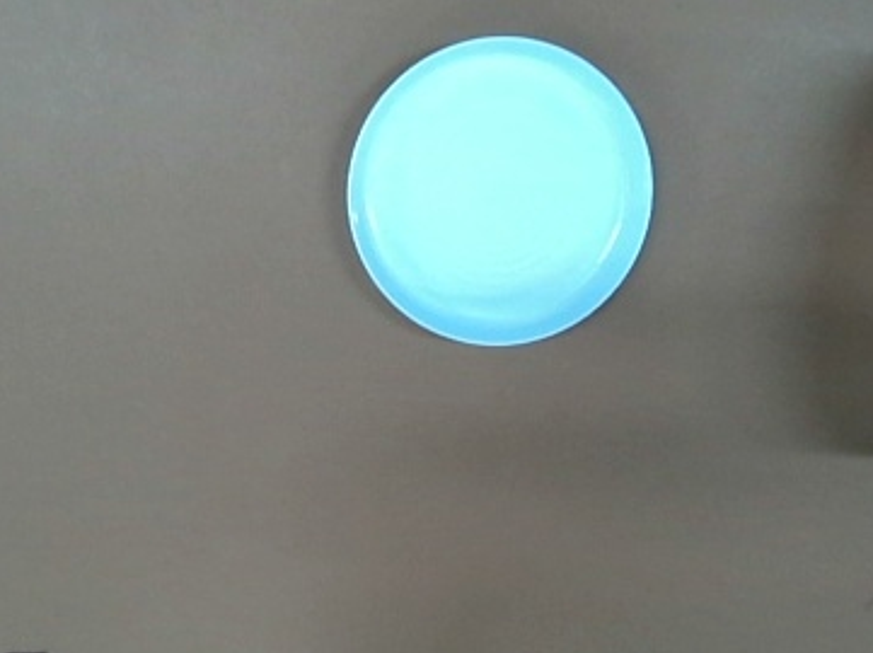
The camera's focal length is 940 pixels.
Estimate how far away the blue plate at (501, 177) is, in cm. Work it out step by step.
True size ≈ 18.5 cm
Opposite edges: (500, 37), (500, 344)
Size in the image = 344 - 37 = 307 px
Depth = focal length * true size / size in the image = 940 * 18.5 / 307 = 56.6 cm
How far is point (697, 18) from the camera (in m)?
0.566
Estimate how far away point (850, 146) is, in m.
0.581
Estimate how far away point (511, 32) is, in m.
0.567
